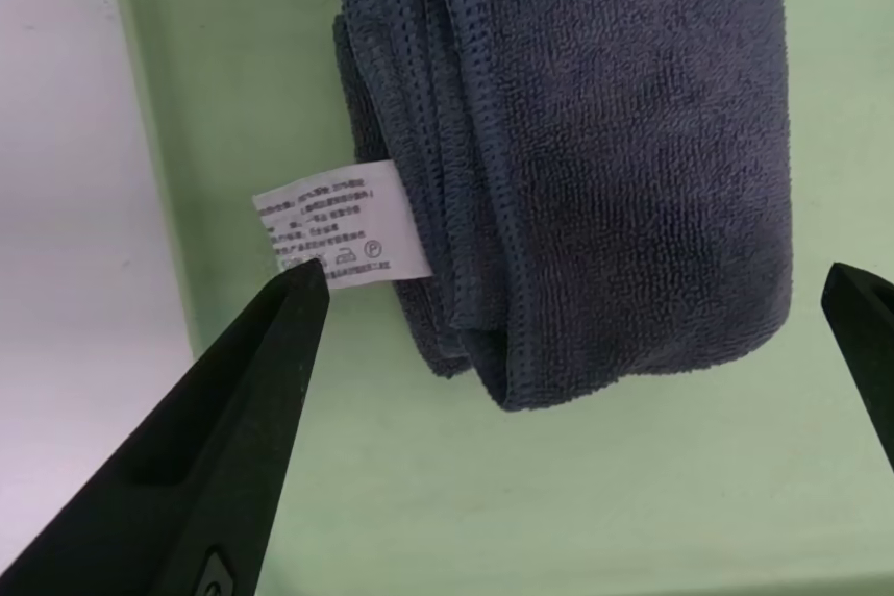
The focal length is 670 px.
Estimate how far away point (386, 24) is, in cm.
12.7
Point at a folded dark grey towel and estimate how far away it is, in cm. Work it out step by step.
Pixel: (616, 162)
Edge pixels: (396, 167), (789, 158)
Size in pixels = sqrt((789 - 396)**2 + (167 - 158)**2) = 393 px
Physical size ~ 8.0 cm
Distance from the camera = focal length * physical size / size in pixels = 670 * 8.0 / 393 = 13.6 cm
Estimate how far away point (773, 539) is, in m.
0.198
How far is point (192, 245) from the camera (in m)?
0.174
